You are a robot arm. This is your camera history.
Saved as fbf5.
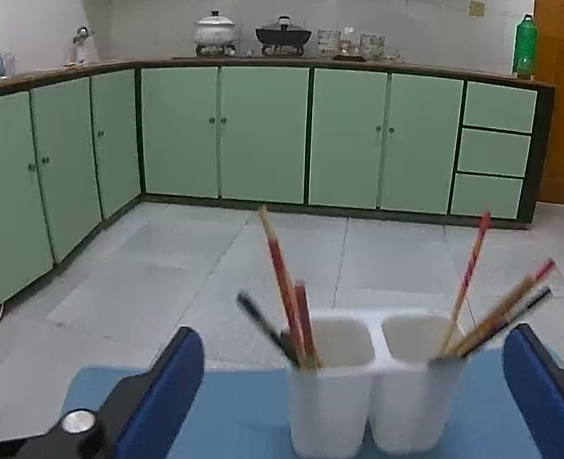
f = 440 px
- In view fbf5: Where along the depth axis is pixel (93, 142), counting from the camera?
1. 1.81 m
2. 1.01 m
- 1
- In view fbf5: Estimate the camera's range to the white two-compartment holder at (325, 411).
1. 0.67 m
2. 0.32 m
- 2
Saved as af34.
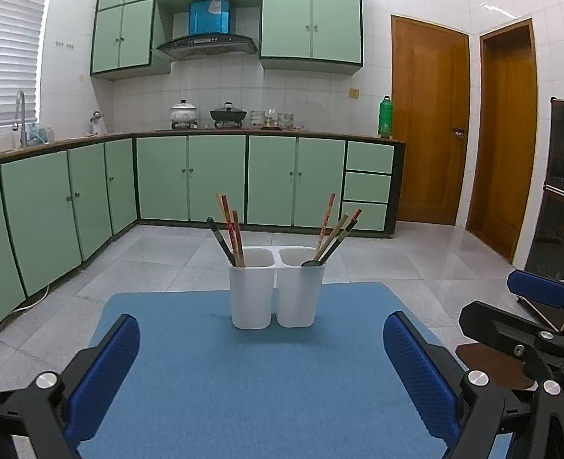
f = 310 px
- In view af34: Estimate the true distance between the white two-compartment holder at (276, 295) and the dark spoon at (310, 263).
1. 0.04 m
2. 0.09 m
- 2
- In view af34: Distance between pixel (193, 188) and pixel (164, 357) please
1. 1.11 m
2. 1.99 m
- 2
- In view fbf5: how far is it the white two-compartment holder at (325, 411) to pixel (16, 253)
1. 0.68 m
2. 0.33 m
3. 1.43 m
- 3
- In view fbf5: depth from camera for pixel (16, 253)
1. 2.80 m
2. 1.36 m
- 2
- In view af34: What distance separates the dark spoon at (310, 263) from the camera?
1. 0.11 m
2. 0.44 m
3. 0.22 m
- 2
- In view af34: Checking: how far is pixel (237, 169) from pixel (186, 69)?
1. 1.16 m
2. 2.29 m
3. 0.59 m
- 1
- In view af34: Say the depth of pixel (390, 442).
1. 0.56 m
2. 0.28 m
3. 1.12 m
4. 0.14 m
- 2
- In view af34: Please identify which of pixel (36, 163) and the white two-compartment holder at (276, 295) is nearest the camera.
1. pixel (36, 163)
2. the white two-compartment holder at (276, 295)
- 2
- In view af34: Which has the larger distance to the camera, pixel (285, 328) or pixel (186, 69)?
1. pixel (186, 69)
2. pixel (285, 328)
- 1
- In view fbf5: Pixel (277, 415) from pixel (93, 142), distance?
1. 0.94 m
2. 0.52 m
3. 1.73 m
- 3
